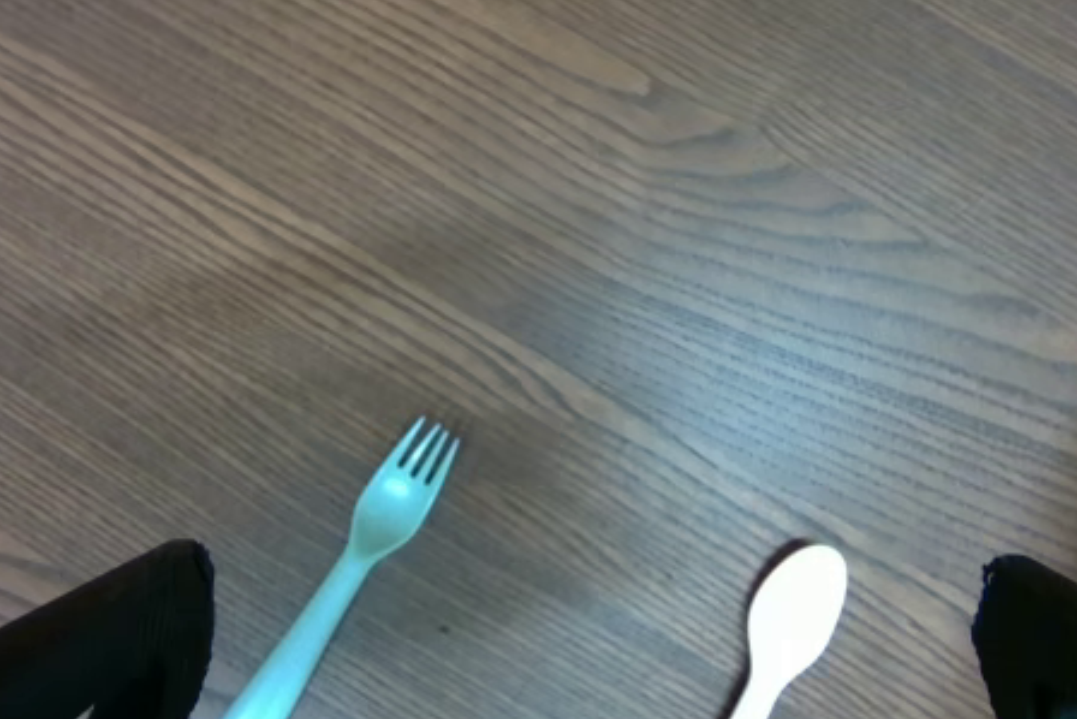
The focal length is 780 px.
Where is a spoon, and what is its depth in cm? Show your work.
Position in the image: (799, 599)
Edge pixels: (749, 632), (818, 655)
Size in pixels = sqrt((818 - 749)^2 + (655 - 632)^2) = 73 px
Real size ≈ 2.8 cm
Distance = focal length * real size / size in pixels = 780 * 2.8 / 73 = 29.9 cm
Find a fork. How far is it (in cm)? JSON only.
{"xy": [397, 496], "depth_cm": 29.7}
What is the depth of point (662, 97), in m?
0.33
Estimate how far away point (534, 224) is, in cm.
31.8
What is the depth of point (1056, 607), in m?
0.08
